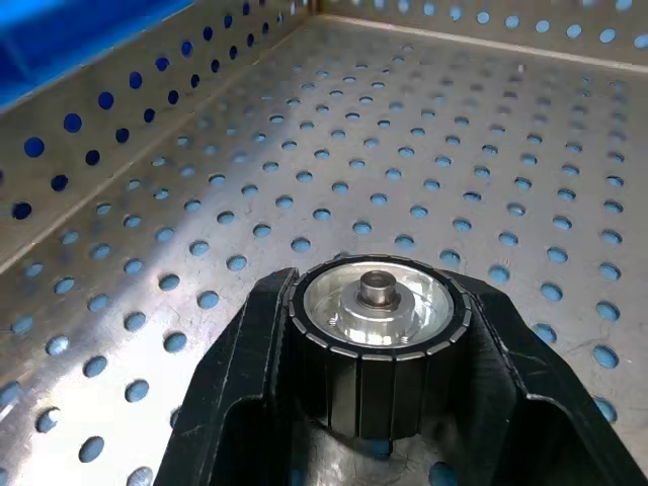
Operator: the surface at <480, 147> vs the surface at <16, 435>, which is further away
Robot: The surface at <480, 147>.
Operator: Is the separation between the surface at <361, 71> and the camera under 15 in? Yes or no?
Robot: Yes.
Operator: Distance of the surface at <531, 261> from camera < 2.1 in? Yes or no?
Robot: No.
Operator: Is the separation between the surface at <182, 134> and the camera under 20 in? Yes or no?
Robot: Yes.
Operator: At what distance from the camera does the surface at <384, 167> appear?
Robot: About 6.0 in.
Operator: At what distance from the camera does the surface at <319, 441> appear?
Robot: About 3.5 in.
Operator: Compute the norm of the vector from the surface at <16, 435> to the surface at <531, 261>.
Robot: About 5.7 in.
